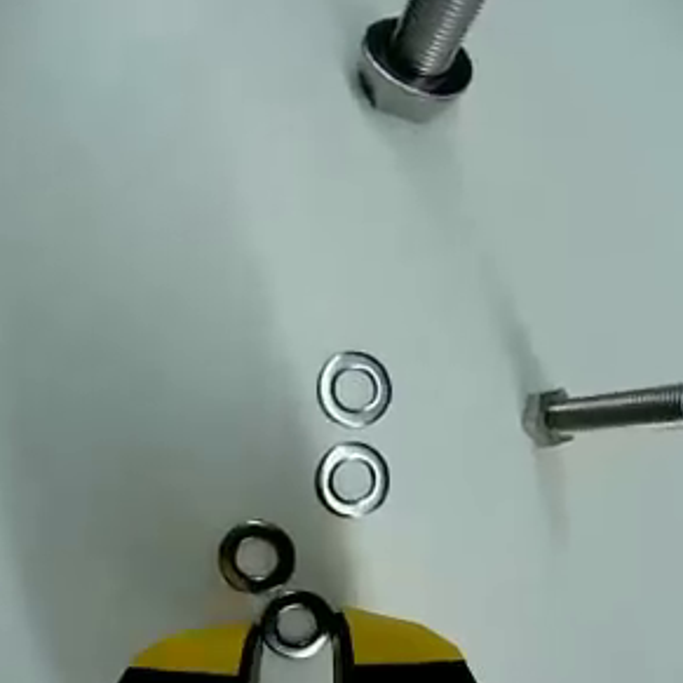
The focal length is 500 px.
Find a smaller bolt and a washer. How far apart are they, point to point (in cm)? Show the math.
Smaller bolt: pixel (557, 416), depth ≈ 12.3 cm
Washer: pixel (348, 451), depth ≈ 12.8 cm
Gap across the image ≈ 6.0 cm
Depth gap = 12.8 − 12.3 = 0.5 cm
Total distance = √(gap across the image² + depth gap²) = √(6.0² + 0.5²) = 6.0 cm
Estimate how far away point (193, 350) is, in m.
0.129
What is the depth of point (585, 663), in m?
0.126
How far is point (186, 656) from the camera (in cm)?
8.4
